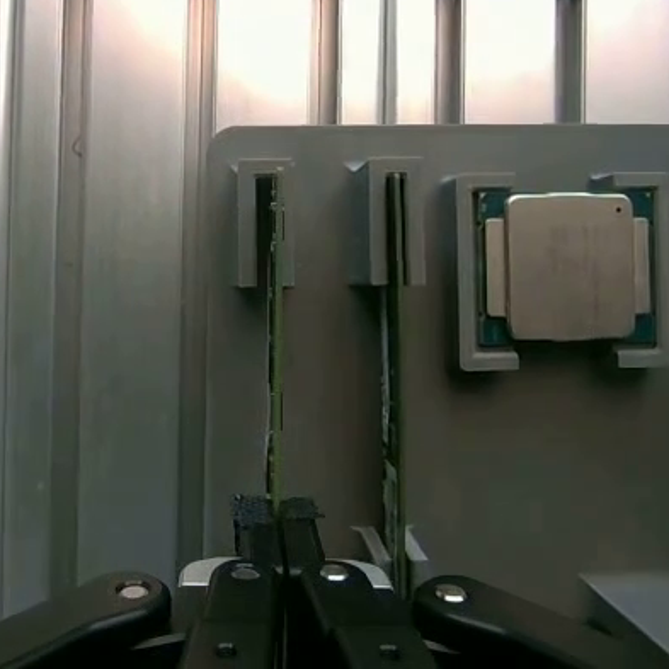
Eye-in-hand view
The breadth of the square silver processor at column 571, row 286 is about 37mm.
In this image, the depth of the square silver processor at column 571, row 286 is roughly 193mm.
